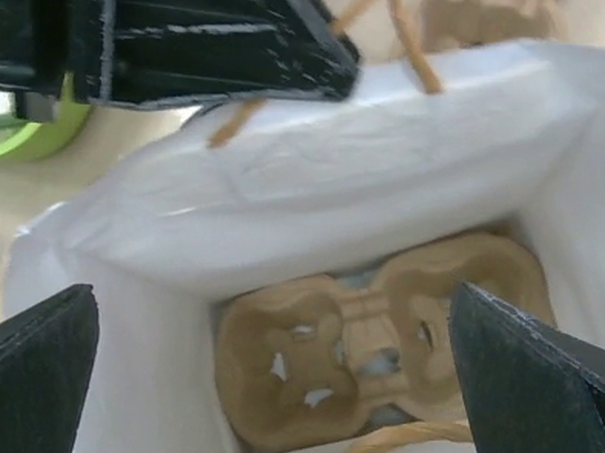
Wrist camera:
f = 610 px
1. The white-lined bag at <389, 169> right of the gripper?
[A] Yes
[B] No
[A] Yes
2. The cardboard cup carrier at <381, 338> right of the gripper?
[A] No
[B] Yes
[B] Yes
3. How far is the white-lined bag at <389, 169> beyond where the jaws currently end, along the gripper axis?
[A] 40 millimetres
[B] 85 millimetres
[B] 85 millimetres
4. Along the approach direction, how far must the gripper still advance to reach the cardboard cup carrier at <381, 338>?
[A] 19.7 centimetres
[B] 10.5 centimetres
[B] 10.5 centimetres
